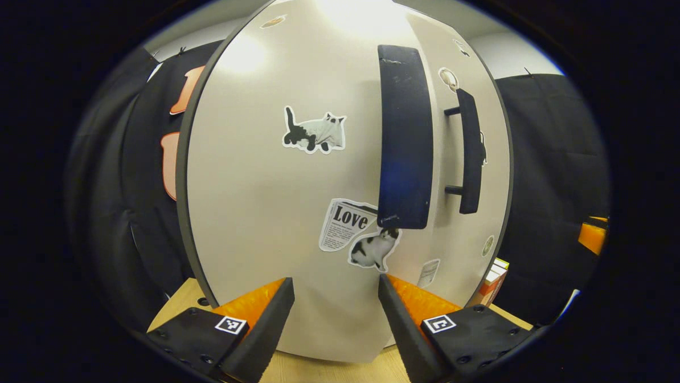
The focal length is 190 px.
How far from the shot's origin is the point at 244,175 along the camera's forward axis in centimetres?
12.8

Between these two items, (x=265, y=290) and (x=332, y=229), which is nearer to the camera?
(x=265, y=290)

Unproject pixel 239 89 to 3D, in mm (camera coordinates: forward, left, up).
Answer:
(113, 84, 99)

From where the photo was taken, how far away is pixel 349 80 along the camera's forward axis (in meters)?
0.135

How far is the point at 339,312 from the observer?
17.1cm

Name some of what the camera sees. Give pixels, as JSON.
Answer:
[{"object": "light wooden table", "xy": [325, 379]}]

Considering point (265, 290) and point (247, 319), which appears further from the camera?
point (265, 290)

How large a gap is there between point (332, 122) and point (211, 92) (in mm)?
117

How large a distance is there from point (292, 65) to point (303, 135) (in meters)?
0.080

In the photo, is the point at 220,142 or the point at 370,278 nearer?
the point at 220,142

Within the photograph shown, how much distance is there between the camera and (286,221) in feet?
0.466

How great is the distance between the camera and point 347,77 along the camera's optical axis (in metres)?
0.135

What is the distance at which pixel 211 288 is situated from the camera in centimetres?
12.8

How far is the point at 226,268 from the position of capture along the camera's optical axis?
0.434 ft

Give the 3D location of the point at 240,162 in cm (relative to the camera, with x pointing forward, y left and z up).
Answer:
(12.5, 7.8, 2.7)

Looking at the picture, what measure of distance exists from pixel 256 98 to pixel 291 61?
53 mm

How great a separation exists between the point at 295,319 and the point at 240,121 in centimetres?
23.9

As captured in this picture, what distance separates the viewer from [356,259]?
0.533 ft
